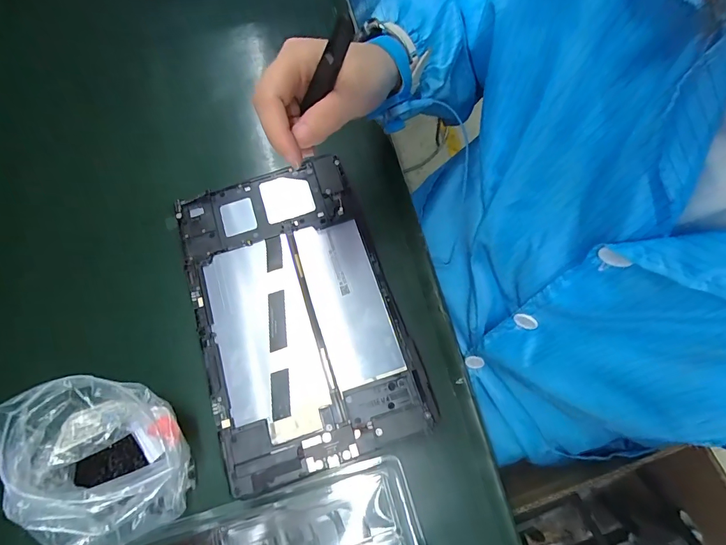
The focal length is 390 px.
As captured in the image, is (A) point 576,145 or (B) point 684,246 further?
(A) point 576,145

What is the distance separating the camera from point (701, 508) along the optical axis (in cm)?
50.4

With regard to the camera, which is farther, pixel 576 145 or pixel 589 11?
pixel 576 145

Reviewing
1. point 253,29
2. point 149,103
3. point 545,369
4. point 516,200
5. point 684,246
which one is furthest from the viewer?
point 149,103

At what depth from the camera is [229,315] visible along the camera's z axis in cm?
30.7

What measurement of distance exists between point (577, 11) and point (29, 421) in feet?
1.376

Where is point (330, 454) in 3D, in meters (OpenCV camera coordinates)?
(-0.023, 0.126, 0.272)

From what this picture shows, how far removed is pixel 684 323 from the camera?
218 mm

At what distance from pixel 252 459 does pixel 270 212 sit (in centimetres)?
19.2

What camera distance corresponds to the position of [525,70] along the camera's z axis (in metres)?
0.238

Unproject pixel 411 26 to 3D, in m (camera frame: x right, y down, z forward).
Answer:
(0.036, -0.184, 0.292)

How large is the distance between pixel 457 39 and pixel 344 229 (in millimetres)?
169

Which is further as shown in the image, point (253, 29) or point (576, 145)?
point (253, 29)

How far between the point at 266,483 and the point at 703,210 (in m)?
0.303

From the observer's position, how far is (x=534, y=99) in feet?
0.798

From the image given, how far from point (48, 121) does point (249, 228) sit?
0.427m

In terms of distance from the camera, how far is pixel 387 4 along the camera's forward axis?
0.306 metres

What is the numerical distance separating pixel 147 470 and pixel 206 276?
5.65 inches

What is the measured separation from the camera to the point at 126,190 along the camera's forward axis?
0.647m

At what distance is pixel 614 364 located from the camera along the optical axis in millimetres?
260

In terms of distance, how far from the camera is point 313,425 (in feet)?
0.916

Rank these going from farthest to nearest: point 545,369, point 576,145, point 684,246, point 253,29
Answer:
point 253,29 → point 545,369 → point 576,145 → point 684,246

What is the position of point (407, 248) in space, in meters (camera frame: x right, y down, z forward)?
(0.038, -0.021, 0.337)
